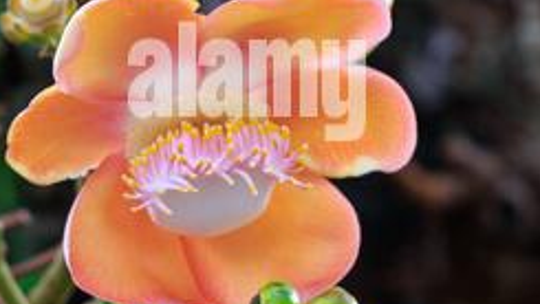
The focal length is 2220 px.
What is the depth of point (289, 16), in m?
0.471
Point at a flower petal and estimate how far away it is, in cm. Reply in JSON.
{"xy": [303, 14], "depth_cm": 47.0}
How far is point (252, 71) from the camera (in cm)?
48.8
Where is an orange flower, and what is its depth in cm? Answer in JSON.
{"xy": [201, 168], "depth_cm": 48.7}
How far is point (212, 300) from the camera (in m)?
0.480
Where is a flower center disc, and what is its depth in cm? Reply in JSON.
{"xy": [210, 175], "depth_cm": 48.5}
